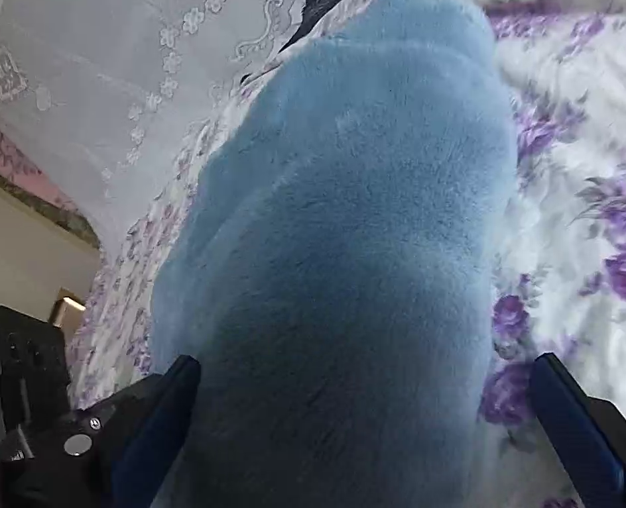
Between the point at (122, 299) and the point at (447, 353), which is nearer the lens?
the point at (447, 353)

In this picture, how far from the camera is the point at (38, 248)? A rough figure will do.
153 centimetres

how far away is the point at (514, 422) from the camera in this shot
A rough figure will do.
10 centimetres

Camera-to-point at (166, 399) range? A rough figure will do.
9 centimetres

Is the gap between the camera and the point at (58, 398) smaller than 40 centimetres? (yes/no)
yes

